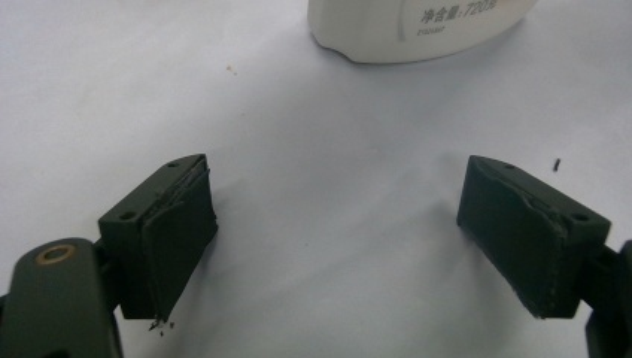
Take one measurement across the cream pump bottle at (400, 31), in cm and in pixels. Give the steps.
True span: about 8.0 cm
Endpoints: (312, 31), (503, 31)
Span in pixels = 503 - 312 = 191 px
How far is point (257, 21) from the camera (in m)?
0.141
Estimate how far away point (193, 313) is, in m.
0.093
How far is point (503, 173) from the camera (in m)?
0.079
